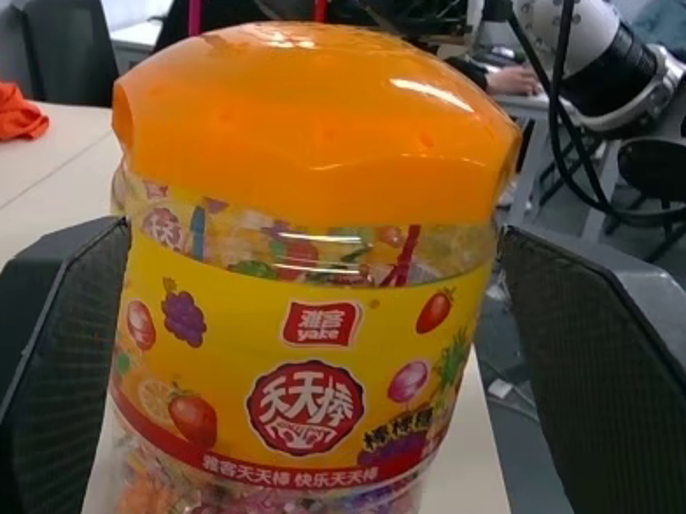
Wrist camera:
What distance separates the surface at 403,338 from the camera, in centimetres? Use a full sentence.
Measured from the camera, the surface at 403,338 is 18.8 cm away.
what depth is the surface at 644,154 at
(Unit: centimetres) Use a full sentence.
Relative to the camera, the surface at 644,154 sits at a depth of 45.8 cm.
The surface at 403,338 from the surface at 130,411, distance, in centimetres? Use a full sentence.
From the surface at 403,338 to the surface at 130,411 it is 9.4 cm.
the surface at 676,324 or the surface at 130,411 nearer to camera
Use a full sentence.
Of the surface at 676,324 and the surface at 130,411, the lower depth value goes to the surface at 676,324.
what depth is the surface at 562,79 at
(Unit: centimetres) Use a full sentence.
The camera is separated from the surface at 562,79 by 43.5 cm.
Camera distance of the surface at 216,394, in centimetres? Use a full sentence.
The surface at 216,394 is at a depth of 19.3 cm.
